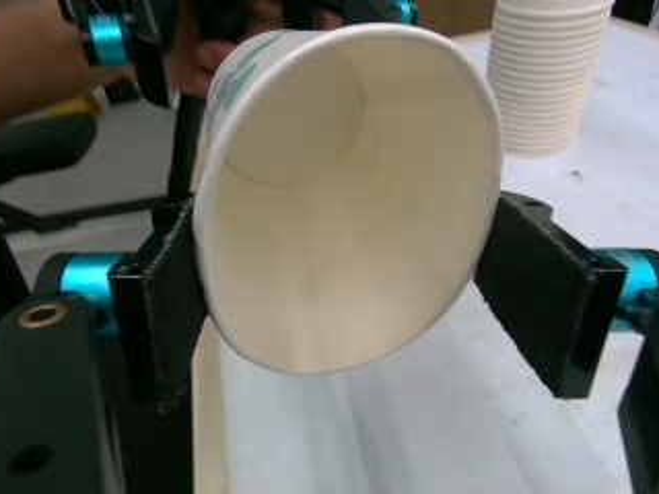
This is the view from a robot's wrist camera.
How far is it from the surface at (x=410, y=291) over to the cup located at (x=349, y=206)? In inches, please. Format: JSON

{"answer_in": 1.5}

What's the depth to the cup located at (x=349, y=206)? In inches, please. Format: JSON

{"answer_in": 5.4}

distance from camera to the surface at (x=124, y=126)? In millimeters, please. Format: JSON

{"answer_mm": 2112}

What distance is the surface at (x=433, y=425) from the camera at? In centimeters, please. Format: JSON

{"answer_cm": 19.1}

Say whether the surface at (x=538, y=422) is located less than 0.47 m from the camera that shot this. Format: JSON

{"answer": true}

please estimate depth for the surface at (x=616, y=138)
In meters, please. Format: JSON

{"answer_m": 0.353}

